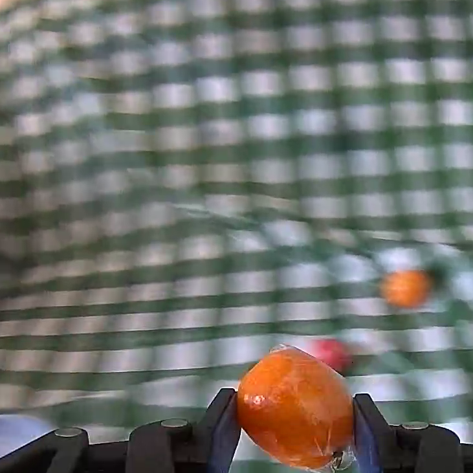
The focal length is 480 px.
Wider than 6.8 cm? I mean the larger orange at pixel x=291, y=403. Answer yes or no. no
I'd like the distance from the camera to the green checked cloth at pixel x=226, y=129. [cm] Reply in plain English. The green checked cloth at pixel x=226, y=129 sits about 57.4 cm away.
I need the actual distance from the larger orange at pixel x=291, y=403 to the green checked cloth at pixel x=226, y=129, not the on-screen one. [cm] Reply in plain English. Best guess: 51.5 cm.
